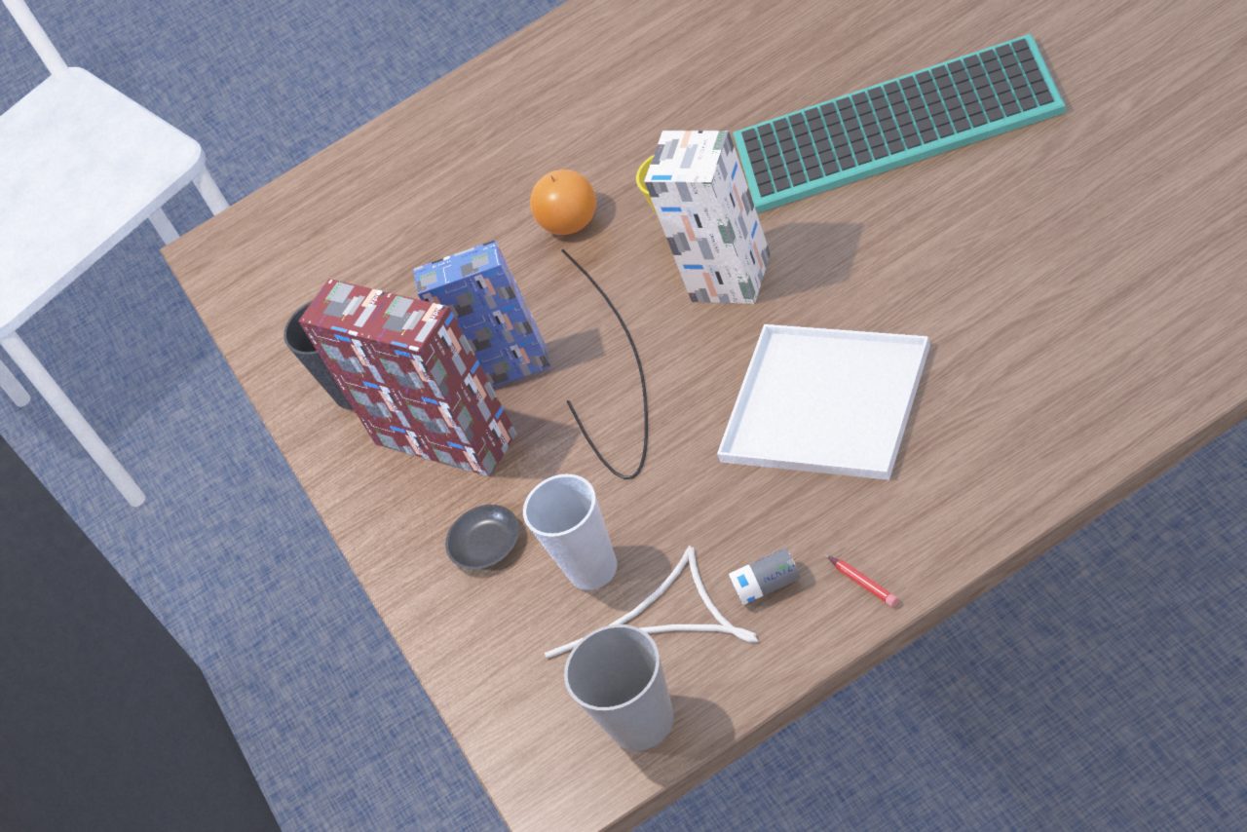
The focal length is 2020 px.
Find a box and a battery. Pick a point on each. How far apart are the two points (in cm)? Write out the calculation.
Box: at (708, 215), depth ≈ 208.8 cm
Battery: at (765, 576), depth ≈ 192.7 cm
Gap across the image ≈ 36.4 cm
Depth gap = 208.8 - 192.7 = 16.1 cm
Total distance = √(gap across the image² + depth gap²) = √(36.4² + 16.1²) = 39.8 cm
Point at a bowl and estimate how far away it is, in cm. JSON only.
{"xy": [482, 537], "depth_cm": 208.9}
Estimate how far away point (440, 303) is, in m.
2.11
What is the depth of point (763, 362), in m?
2.13
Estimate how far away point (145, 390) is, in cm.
345.4
